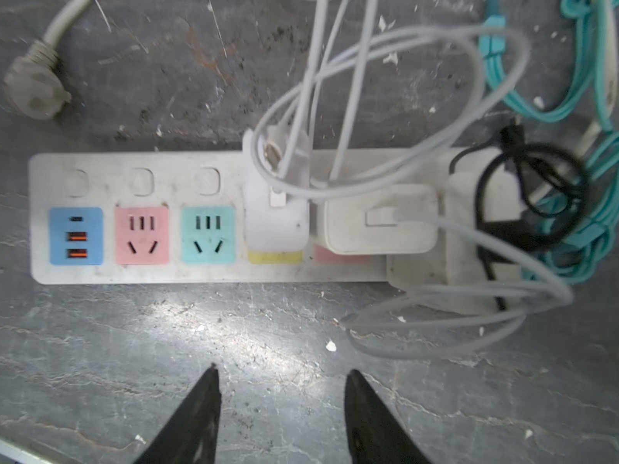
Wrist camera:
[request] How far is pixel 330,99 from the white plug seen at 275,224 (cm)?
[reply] 12.5
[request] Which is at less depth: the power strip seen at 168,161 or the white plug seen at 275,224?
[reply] white plug
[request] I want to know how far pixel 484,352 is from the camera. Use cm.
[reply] 20.6
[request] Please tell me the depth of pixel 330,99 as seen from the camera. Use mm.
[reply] 194
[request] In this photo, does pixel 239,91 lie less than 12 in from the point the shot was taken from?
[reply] Yes
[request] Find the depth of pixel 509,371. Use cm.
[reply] 20.8
